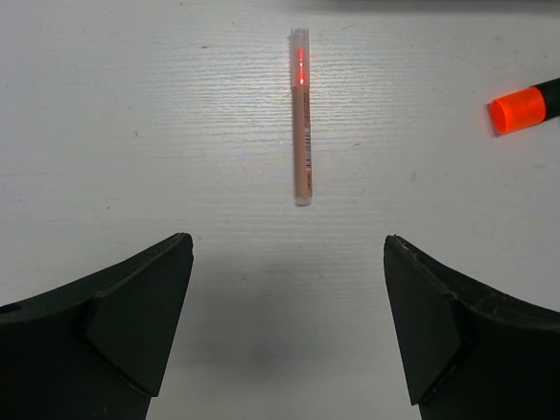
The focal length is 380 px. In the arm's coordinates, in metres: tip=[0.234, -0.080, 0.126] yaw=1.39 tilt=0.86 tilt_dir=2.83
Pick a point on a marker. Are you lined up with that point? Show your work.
Marker: pixel (547, 101)
Going straight down, the gripper lands at: (267, 219)
Gap right in the picture ~ 0.199 m
Gap up in the picture ~ 0.086 m
Picture right, in the arm's axes = (cos(yaw), sin(yaw)) = (cos(1.39), sin(1.39)) = (0.180, 0.984)
Picture up, in the arm's axes = (-sin(yaw), cos(yaw)) = (-0.984, 0.180)
Move = gap right * picture right + gap up * picture up = 0.199 * (0.180, 0.984) + 0.086 * (-0.984, 0.180) = (-0.049, 0.211) m
Target = tip + move = (0.234, -0.080) + (-0.049, 0.211) = (0.185, 0.131) m
Length of the move = sqrt((-0.049)**2 + 0.211**2) = 0.217 m
Lined up (within 0.02 m)? 0.217 >= 0.02, so no
